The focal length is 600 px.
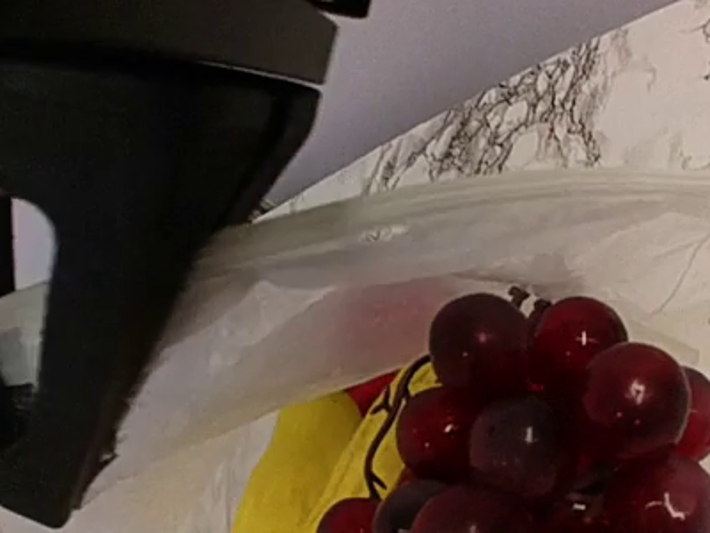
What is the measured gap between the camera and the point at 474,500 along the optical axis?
91 millimetres

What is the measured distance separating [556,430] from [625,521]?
0.073 feet

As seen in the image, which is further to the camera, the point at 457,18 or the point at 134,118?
the point at 457,18

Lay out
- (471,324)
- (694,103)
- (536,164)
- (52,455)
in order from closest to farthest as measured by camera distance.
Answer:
(52,455) → (471,324) → (694,103) → (536,164)

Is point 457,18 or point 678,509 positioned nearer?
point 678,509

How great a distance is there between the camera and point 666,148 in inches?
11.63

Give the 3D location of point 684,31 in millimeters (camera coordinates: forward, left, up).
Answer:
(332, -209, 161)

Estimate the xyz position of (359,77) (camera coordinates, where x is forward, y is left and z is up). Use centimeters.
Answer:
(52.5, -0.2, 17.1)

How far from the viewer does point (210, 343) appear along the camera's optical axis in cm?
8.7

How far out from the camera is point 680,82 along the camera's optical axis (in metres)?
0.31

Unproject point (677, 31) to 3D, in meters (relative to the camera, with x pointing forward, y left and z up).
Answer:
(0.336, -0.206, 0.161)

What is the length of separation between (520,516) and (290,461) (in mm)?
136

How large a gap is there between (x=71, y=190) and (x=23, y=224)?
0.56 metres

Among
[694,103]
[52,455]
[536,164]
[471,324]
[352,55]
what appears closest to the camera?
[52,455]

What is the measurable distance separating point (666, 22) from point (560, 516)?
37.2cm

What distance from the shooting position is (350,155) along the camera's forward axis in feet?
1.97

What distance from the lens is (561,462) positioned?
0.10m

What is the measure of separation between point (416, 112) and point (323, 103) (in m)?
0.09

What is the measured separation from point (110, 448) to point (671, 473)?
9.5 cm

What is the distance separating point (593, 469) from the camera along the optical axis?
10.3cm

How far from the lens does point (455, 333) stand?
11.2 centimetres

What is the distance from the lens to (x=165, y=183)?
4.9 centimetres

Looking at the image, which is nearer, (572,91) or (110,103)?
(110,103)
